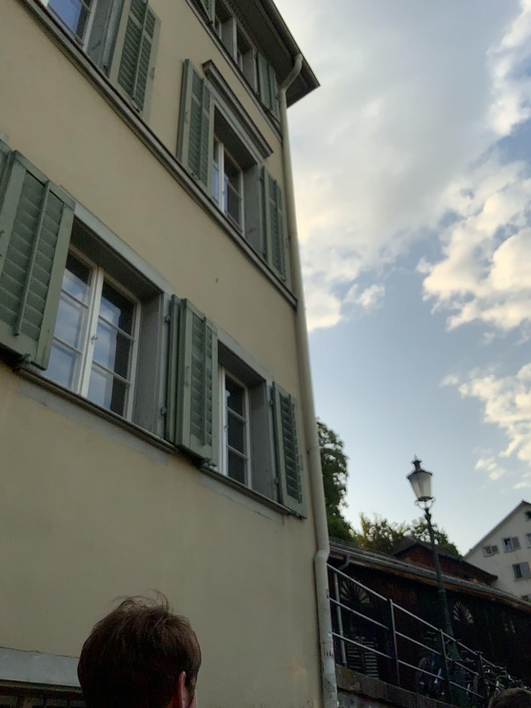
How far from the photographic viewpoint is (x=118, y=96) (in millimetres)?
4734

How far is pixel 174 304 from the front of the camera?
4434 millimetres

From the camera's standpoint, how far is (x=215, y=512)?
4.22 meters

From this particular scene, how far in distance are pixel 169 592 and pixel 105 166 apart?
291 centimetres

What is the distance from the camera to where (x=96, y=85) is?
14.8 ft

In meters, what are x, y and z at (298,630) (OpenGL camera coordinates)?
(0.27, -2.31, -4.95)

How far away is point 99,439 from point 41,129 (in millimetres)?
1984

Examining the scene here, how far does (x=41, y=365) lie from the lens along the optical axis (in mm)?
3059

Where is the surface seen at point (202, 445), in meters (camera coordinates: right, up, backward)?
(-0.46, -0.66, -4.20)

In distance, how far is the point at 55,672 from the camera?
2.56 meters

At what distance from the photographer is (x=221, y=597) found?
392cm

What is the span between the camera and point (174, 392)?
4.11 m

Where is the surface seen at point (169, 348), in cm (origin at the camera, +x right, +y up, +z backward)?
(-70, 3, -427)

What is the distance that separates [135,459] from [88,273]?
141cm

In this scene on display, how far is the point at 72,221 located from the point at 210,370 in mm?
1498

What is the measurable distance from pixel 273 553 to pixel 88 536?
2094 mm

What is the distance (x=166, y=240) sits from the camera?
15.5ft

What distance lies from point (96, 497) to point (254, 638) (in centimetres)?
175
